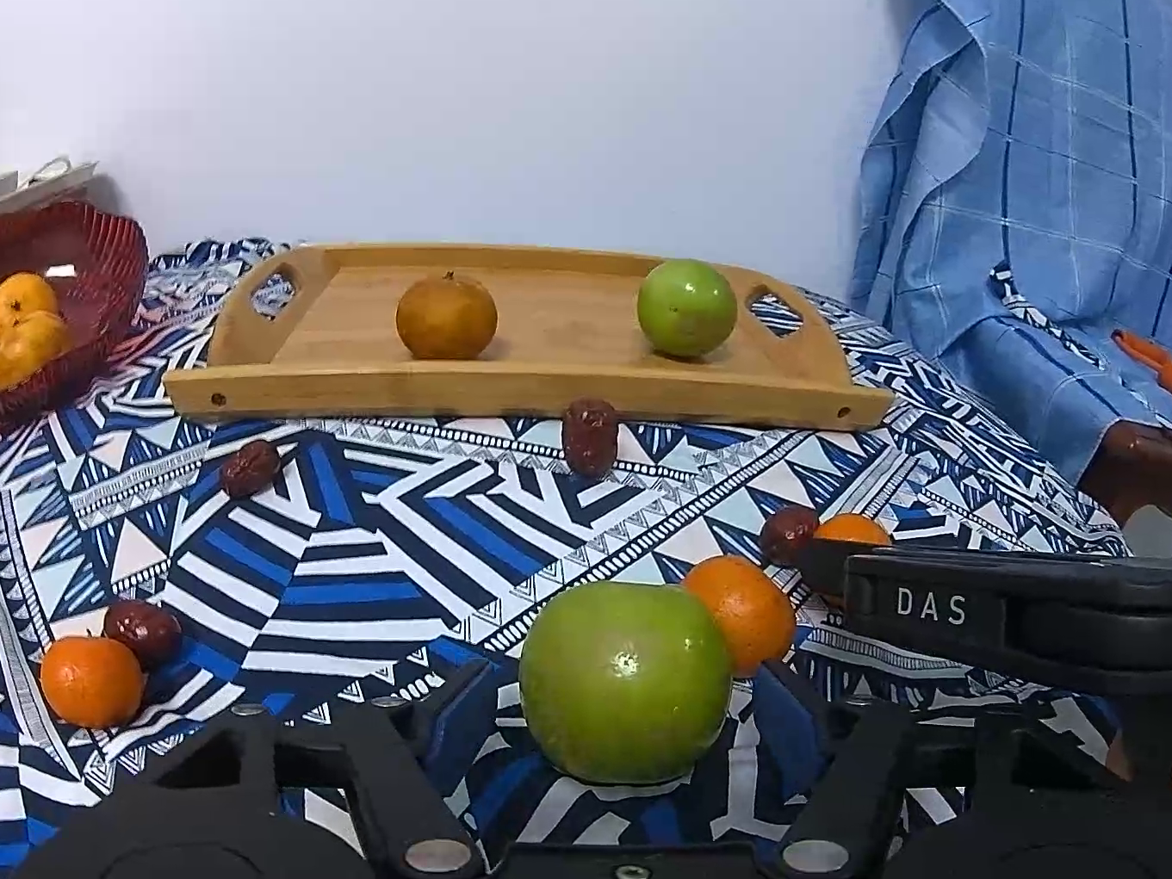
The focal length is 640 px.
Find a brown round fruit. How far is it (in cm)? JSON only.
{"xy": [444, 315], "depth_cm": 29.4}
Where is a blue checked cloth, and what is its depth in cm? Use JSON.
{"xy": [1052, 128], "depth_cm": 56.7}
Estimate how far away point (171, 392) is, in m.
0.248
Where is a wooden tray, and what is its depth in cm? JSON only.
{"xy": [569, 338], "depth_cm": 37.3}
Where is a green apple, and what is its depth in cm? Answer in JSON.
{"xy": [622, 665], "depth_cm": 13.5}
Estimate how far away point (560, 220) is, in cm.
67.5
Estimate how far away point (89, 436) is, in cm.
25.5
